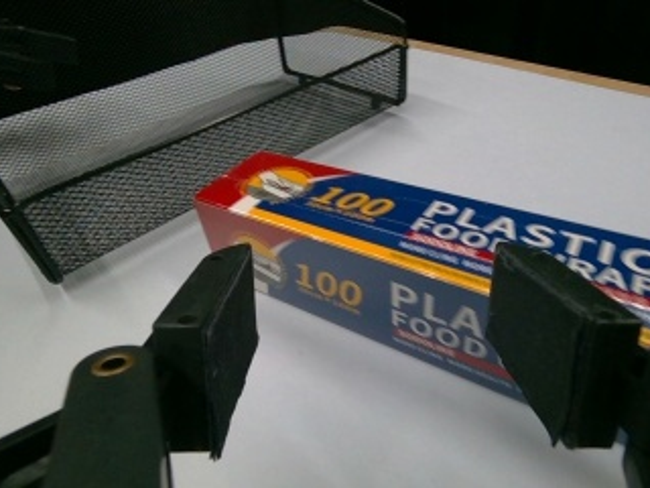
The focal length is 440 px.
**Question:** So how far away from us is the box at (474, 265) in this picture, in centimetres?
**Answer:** 16 centimetres.

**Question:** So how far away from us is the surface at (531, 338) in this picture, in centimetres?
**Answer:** 8 centimetres.

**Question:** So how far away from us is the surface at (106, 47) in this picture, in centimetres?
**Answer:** 53 centimetres.

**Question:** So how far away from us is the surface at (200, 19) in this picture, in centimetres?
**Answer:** 60 centimetres.

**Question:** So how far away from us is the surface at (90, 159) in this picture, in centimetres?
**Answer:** 39 centimetres.

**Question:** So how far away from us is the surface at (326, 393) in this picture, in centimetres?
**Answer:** 19 centimetres.

